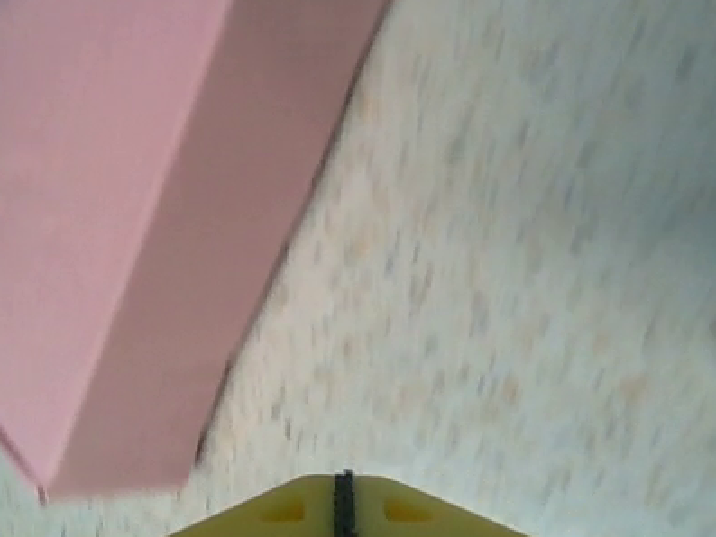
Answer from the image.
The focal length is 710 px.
Seen from the camera, the spot at (238,363) lies at a depth of 191 millimeters.
The picture puts the spot at (491,155) at a depth of 146 millimeters.
The spot at (415,269) appears at a camera distance of 159 millimeters.
The distance from the camera to the spot at (500,231) is 147 millimeters.
